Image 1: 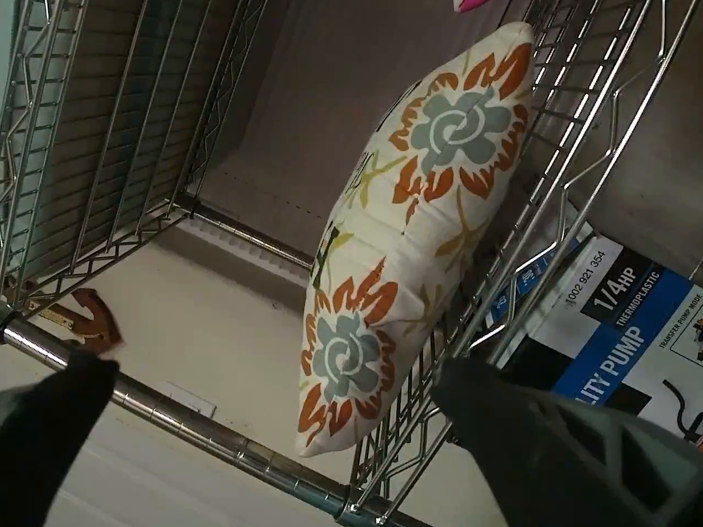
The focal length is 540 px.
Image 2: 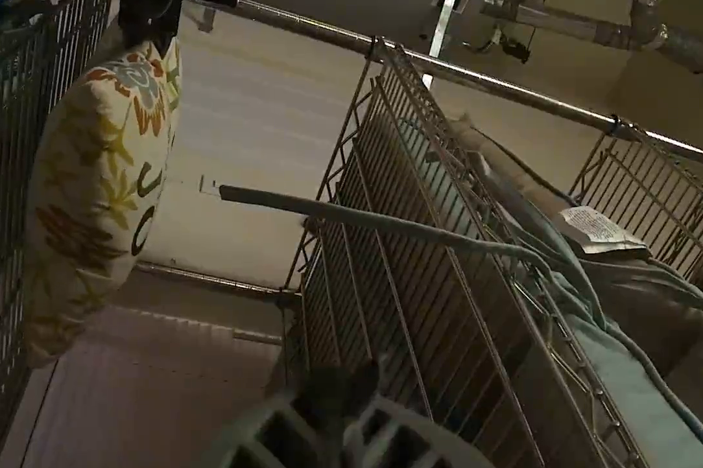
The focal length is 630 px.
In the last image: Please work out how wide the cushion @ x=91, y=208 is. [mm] 105 millimetres
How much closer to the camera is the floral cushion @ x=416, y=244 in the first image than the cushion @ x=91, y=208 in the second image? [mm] 150 millimetres
